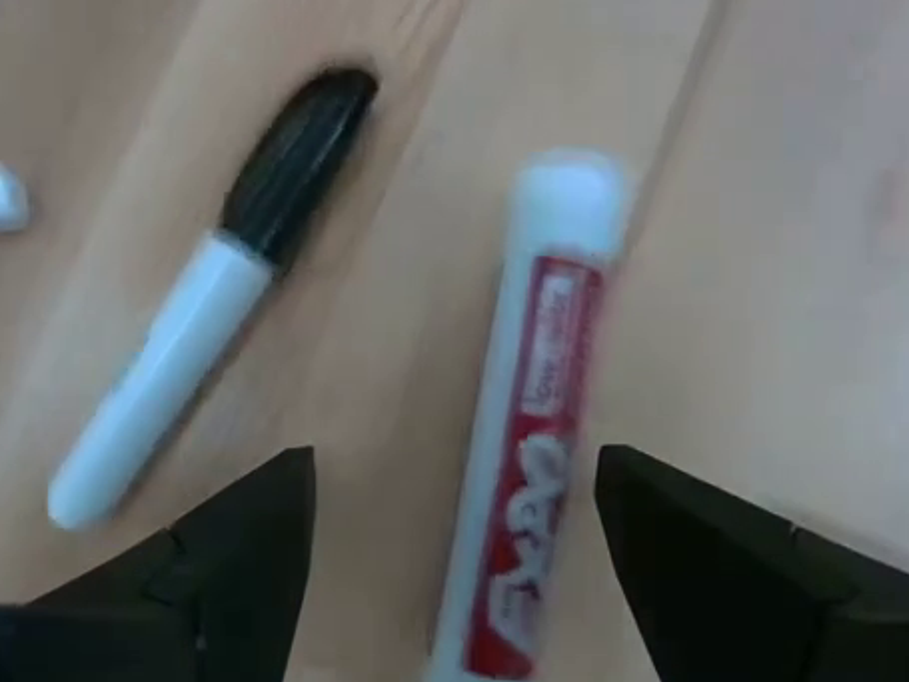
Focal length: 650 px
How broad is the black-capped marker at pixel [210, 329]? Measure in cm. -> 1.2 cm
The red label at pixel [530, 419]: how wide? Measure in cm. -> 1.0 cm
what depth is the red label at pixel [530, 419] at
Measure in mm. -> 94 mm
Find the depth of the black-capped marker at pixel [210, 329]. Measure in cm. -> 9.9 cm
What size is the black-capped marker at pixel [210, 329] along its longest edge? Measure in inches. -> 3.4 in
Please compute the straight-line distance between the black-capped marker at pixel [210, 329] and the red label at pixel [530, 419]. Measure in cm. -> 5.0 cm
